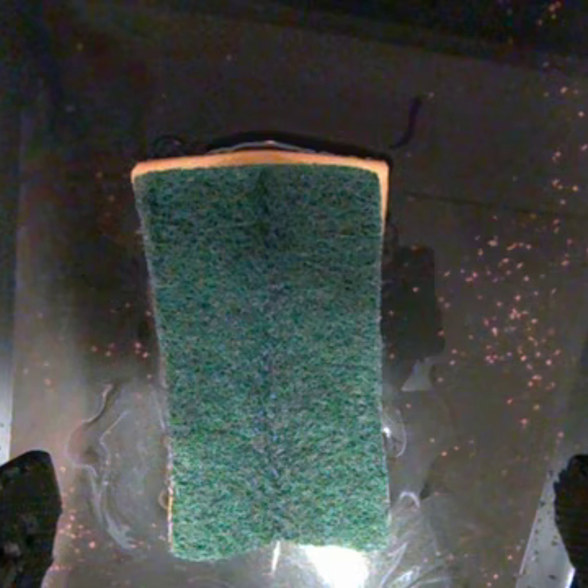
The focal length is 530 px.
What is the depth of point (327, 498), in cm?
12.0
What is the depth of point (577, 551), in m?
0.09
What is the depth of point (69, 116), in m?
0.12
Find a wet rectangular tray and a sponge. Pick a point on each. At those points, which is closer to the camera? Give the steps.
Wet rectangular tray: pixel (518, 245), depth ≈ 13.7 cm
Sponge: pixel (270, 342), depth ≈ 11.5 cm
Comparison: 11.5 < 13.7
Closer to the camera: sponge
